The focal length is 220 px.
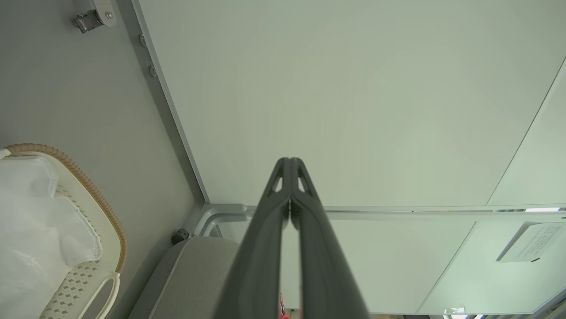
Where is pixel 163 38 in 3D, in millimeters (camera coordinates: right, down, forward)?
(-335, -316, 589)

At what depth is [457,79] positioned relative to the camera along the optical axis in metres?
0.57

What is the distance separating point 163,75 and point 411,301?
1747 mm

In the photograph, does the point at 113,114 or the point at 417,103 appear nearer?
the point at 113,114

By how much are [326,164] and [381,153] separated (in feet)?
0.62

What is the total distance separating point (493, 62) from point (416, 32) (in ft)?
0.74

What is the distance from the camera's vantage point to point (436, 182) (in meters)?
0.78

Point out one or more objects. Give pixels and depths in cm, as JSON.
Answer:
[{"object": "basket", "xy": [95, 194], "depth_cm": 36.7}]

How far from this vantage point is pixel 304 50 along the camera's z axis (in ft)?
1.91

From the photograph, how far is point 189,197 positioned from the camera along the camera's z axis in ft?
3.07

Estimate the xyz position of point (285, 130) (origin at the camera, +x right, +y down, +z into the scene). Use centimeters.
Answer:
(0.8, -7.1, 72.7)

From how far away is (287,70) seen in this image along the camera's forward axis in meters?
0.61

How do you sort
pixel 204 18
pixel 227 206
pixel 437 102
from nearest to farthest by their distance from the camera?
1. pixel 204 18
2. pixel 437 102
3. pixel 227 206

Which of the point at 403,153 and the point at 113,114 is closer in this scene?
the point at 113,114

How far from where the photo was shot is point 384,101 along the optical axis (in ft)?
2.08

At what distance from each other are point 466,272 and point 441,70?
1.11 meters

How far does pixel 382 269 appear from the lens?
1104 mm

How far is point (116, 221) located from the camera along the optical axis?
39.9 centimetres
